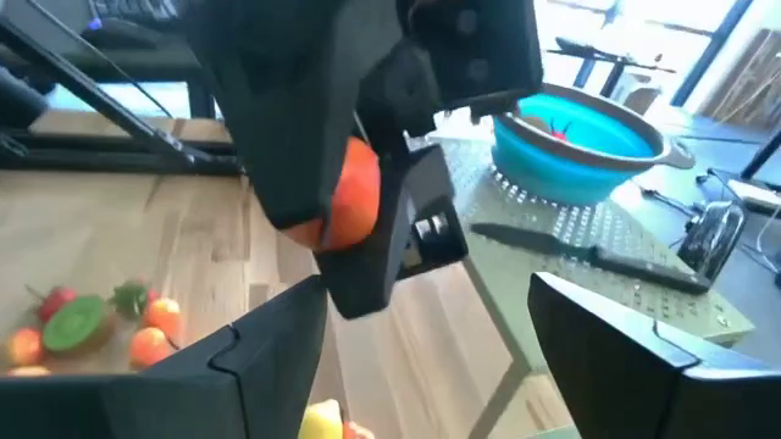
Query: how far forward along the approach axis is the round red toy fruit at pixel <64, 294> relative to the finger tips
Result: About 0.212 m
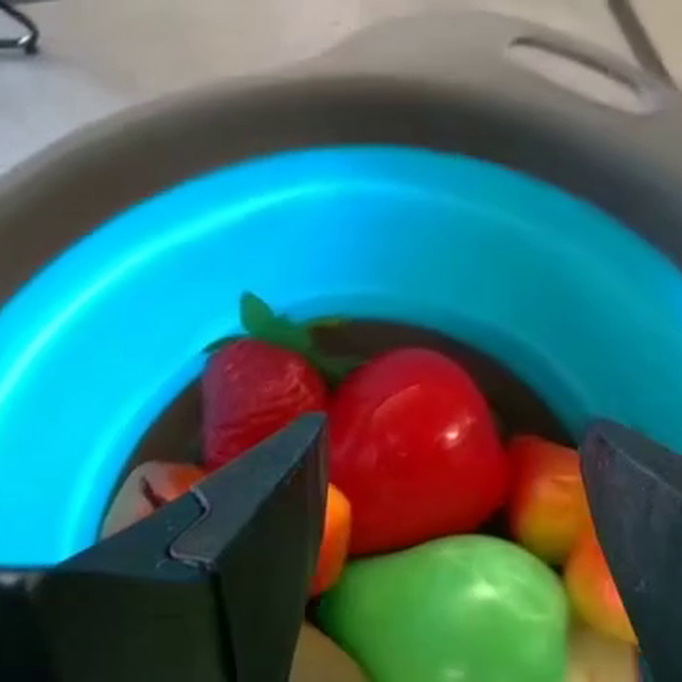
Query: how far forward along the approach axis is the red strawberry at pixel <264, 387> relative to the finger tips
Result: About 0.041 m
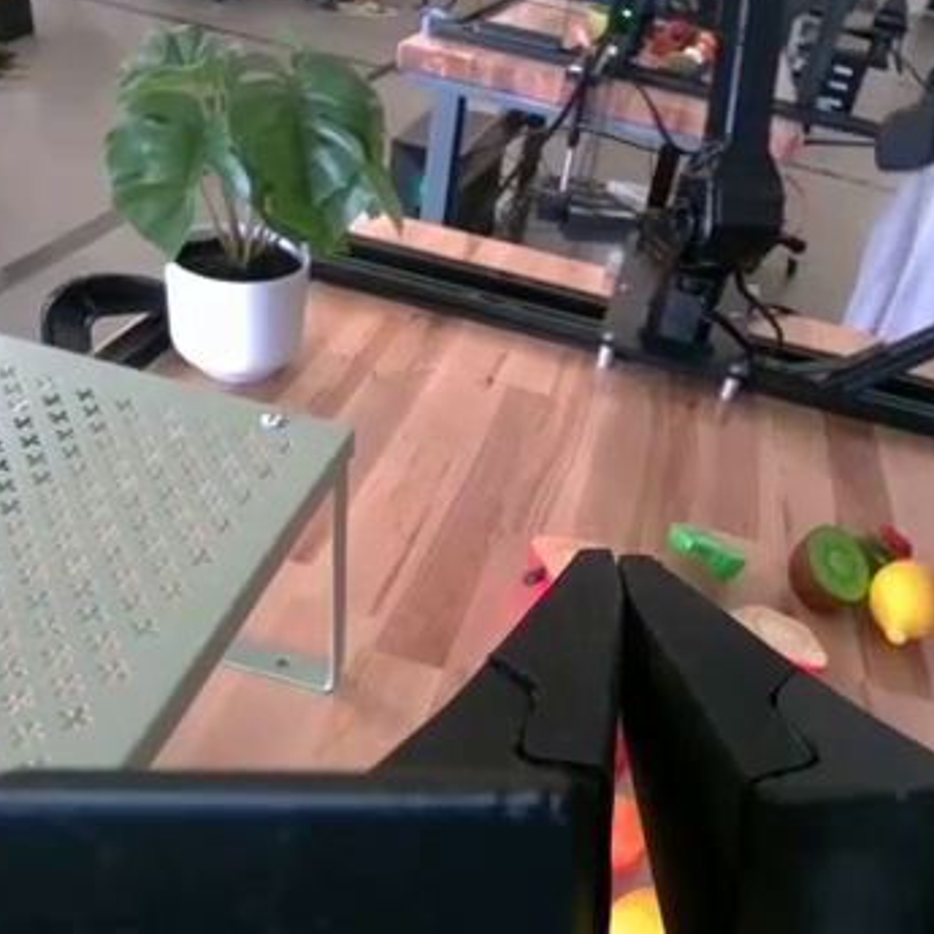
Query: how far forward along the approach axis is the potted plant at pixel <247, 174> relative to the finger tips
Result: About 0.414 m
